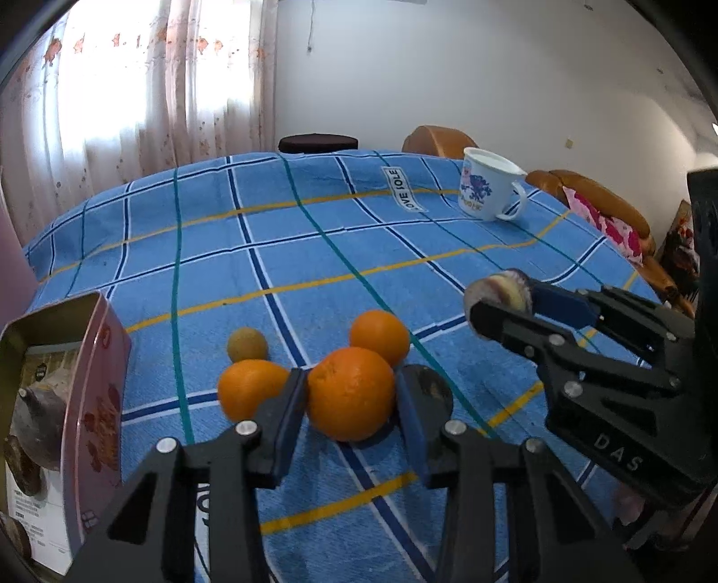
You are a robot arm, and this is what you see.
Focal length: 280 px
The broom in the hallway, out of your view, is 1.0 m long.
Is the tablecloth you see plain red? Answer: No, it is blue with a checked line pattern.
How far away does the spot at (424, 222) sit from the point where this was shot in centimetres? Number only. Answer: 33.1
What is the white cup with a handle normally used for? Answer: Holding drinks
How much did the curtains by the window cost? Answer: I can't tell from the photo.
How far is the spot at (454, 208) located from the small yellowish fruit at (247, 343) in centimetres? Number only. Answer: 37.1
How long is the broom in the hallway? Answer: 1.0 m
